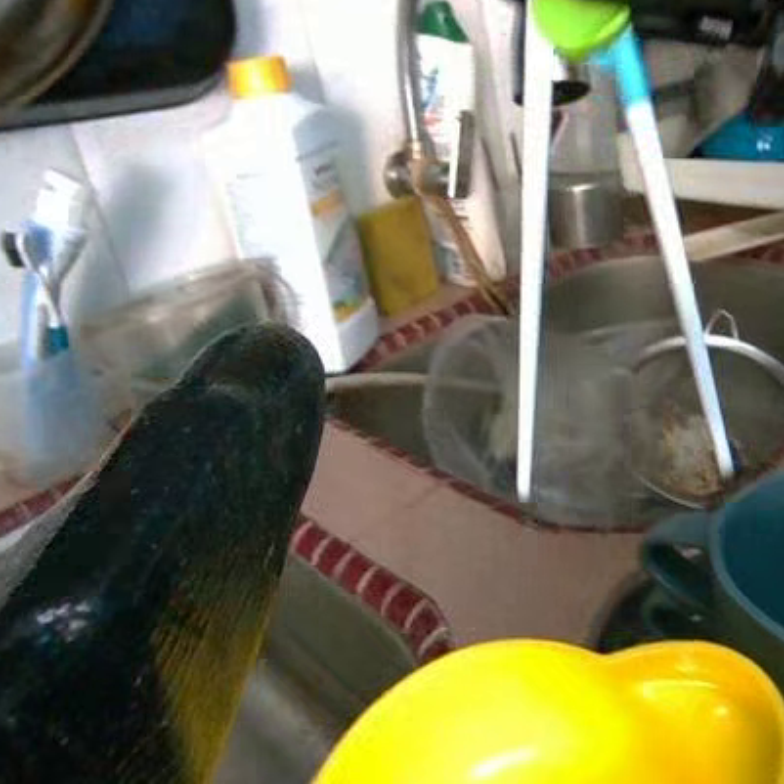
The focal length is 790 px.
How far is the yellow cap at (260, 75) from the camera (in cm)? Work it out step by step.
True size ≈ 3.9 cm
Edges: (230, 80), (288, 72)
Size in the image = √((288 - 230)² + (80 - 72)²) = 59 px
Distance from the camera = focal length × true size / size in the image = 790 × 3.9 / 59 = 52.2 cm
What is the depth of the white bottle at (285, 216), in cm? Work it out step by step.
True size ≈ 8.0 cm
Edges: (232, 226), (345, 206)
Size in the image = √((345 - 232)² + (226 - 206)²) = 115 px
Distance from the camera = focal length × true size / size in the image = 790 × 8.0 / 115 = 55.0 cm
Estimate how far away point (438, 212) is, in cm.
69.7
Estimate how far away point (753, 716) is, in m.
0.179
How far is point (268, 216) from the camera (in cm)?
54.1
